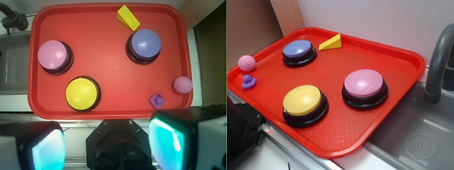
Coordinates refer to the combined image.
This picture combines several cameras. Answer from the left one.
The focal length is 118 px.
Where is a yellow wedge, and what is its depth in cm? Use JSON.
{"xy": [128, 17], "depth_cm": 29.8}
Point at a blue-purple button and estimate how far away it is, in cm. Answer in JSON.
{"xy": [143, 44], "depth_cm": 26.7}
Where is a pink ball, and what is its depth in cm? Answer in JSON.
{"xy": [183, 85], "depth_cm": 26.1}
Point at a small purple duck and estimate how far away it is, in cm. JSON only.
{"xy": [157, 100], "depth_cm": 27.7}
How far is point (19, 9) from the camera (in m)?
0.303
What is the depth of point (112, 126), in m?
0.270
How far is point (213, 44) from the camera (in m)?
0.255
